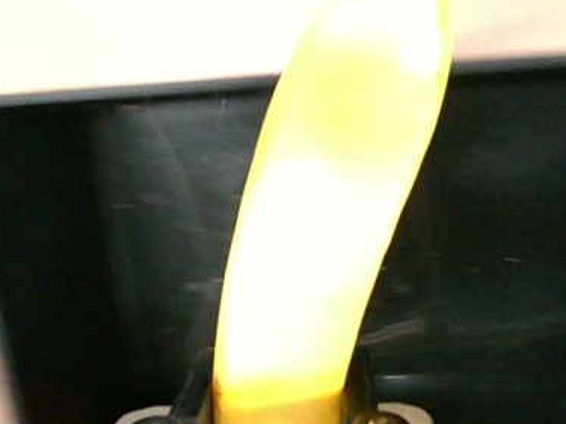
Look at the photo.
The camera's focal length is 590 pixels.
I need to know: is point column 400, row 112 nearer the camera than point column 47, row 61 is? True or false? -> true
